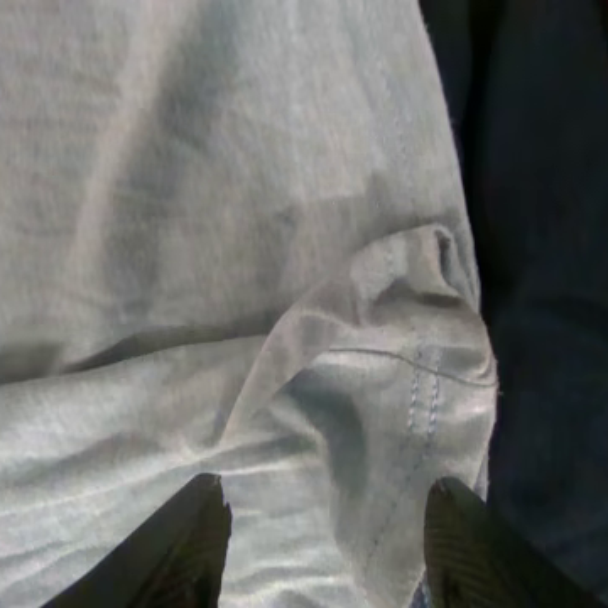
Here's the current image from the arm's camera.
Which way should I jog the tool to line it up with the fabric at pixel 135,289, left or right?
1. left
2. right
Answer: 1. left
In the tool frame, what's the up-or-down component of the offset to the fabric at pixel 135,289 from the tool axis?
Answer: Up: 7 mm.
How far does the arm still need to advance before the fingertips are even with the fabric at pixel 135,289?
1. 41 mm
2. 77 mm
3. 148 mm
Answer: 2. 77 mm
